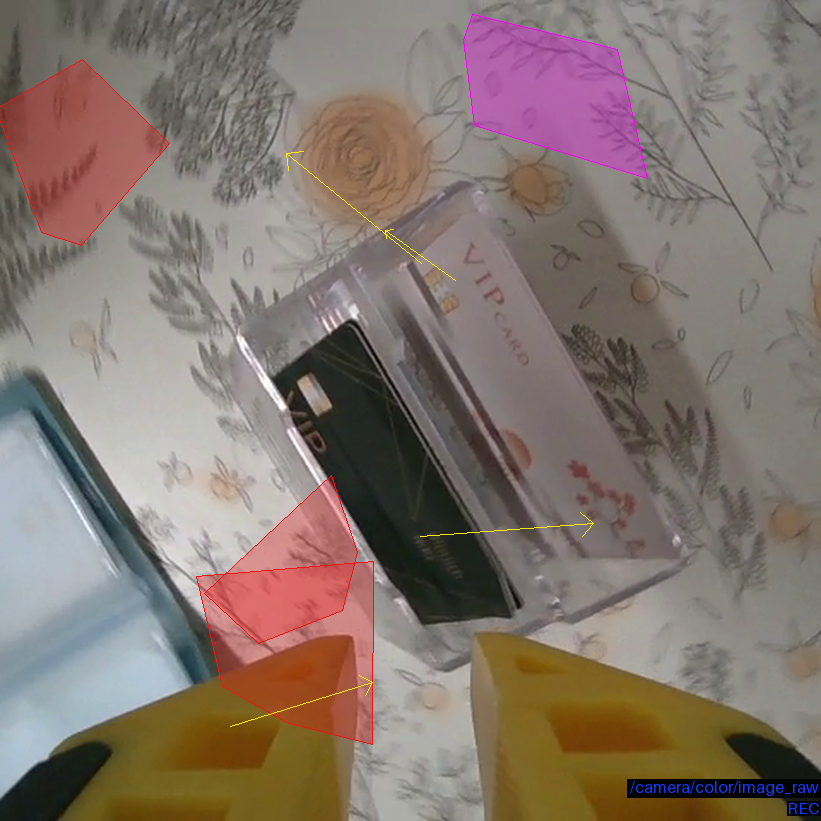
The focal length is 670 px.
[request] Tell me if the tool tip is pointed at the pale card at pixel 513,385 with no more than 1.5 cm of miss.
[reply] No.
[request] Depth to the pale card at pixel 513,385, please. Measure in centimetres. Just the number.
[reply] 16.0
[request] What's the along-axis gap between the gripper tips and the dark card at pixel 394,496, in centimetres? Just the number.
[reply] 8.4
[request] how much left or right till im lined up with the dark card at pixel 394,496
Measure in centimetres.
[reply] left: 0.4
